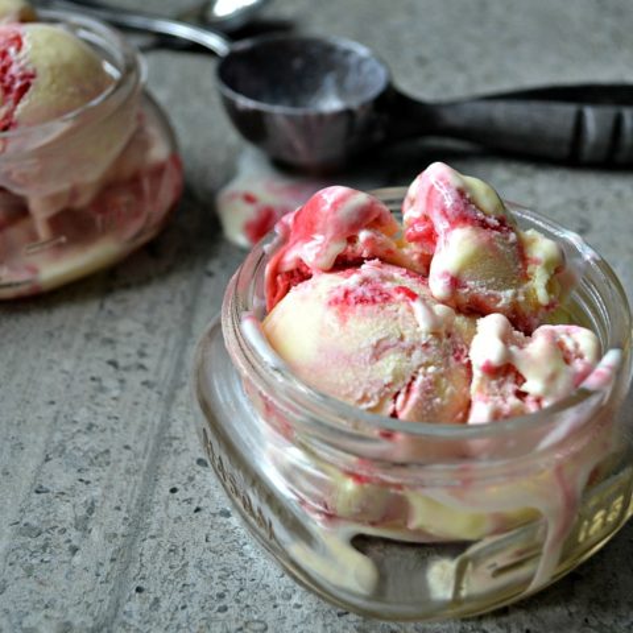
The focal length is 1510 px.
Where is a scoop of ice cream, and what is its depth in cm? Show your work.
Location: (376, 342)
Edges: (281, 302), (468, 381)
Size in the image = √((468 - 281)² + (381 - 302)²) = 203 px
Actual size ≈ 4.2 cm
Distance from the camera = focal length × actual size / size in the image = 1510 × 4.2 / 203 = 31.2 cm
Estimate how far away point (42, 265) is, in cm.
40.4
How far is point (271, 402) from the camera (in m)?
0.305
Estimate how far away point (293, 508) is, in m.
0.316
